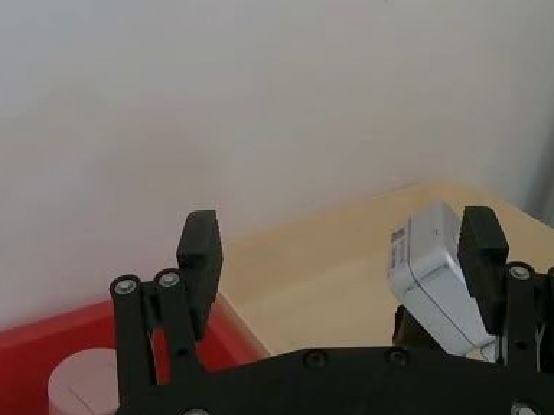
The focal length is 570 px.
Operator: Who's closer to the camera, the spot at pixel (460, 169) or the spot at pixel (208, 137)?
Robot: the spot at pixel (208, 137)
